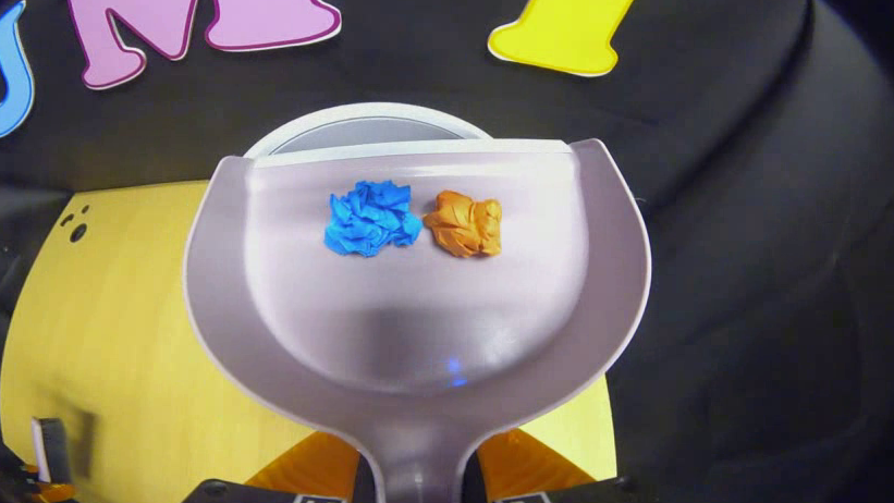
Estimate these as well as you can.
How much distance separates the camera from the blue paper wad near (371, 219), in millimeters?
162 millimeters.
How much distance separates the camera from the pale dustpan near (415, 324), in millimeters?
156 millimeters.
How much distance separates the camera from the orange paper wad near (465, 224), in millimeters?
156 millimeters.
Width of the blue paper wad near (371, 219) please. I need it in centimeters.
4.4 centimeters.
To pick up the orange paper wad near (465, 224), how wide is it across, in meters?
0.035 meters.
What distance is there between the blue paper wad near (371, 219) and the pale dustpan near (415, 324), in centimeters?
5.9 centimeters.
